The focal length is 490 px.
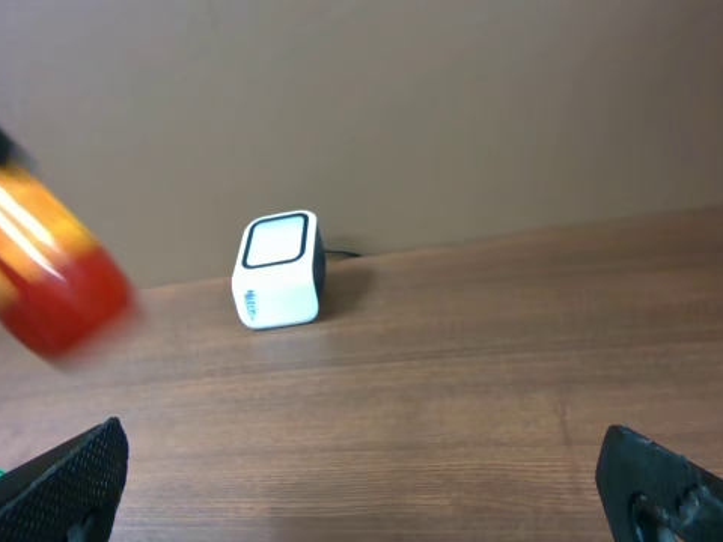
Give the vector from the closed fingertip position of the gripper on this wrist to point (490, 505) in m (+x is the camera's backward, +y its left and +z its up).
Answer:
(-0.188, -0.075, -0.102)

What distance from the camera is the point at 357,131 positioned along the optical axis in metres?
0.571

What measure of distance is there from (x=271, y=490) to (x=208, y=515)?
43 millimetres

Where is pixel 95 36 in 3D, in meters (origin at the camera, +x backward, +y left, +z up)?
(-0.555, 0.304, 0.268)

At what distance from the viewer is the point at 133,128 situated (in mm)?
602

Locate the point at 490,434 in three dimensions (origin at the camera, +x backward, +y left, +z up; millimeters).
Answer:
(-331, -87, -111)

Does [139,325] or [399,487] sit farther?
[139,325]

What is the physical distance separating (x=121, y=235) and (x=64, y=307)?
0.569 m

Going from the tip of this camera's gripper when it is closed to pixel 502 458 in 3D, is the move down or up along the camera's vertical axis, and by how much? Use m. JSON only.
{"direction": "down", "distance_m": 0.085}

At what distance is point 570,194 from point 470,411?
339mm

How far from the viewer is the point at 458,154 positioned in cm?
57.0

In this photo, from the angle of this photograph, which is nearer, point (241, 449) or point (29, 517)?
point (29, 517)

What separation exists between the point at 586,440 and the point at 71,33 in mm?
658

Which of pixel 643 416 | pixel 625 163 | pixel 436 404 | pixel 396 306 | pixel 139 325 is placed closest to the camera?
pixel 643 416

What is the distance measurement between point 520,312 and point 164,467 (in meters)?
0.327

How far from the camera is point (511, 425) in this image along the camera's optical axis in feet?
1.094

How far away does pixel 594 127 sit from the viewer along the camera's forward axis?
537mm

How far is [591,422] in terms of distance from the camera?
1.050 feet

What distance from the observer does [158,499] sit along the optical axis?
0.341m

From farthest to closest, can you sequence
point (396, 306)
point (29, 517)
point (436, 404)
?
point (396, 306), point (436, 404), point (29, 517)

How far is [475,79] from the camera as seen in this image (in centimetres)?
52.8

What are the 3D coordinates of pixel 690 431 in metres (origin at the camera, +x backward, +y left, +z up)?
(-0.298, -0.203, -0.099)

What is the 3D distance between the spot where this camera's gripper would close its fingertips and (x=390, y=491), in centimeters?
23.6

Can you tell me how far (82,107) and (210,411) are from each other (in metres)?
0.425

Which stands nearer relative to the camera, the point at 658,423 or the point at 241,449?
the point at 658,423

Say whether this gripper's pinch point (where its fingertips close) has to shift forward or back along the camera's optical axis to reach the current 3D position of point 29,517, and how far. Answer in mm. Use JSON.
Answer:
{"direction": "back", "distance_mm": 27}

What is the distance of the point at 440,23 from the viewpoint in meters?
0.507
